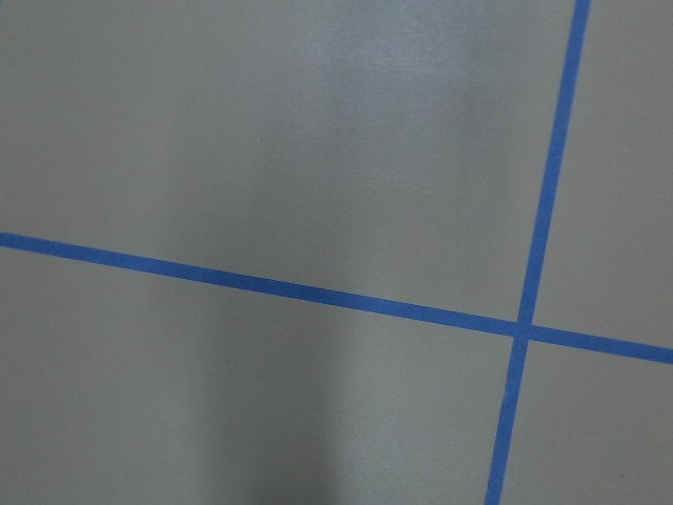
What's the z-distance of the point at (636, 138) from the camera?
Somewhere near 32.0cm.
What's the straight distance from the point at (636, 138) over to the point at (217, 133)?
28.0cm
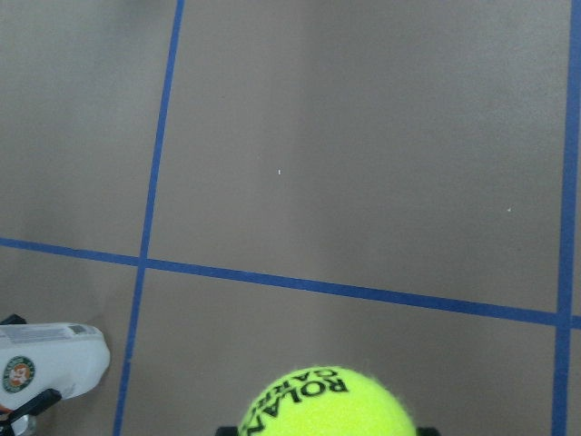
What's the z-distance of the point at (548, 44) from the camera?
Somewhere near 35.2cm.
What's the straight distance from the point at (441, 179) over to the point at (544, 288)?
11.8cm
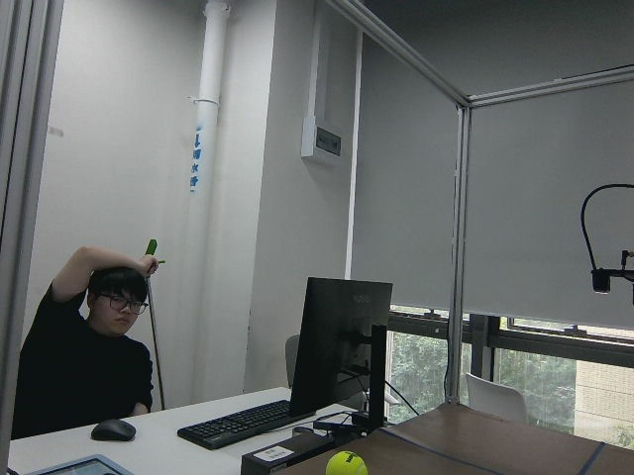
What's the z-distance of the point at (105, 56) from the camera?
Somewhere near 238.6cm.
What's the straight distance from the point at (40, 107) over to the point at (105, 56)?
219.9cm
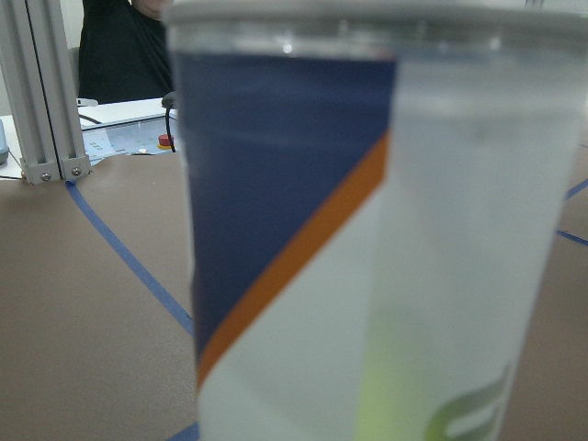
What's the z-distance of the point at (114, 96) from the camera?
Somewhere near 132.4cm.
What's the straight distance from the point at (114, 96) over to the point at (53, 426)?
127.3cm
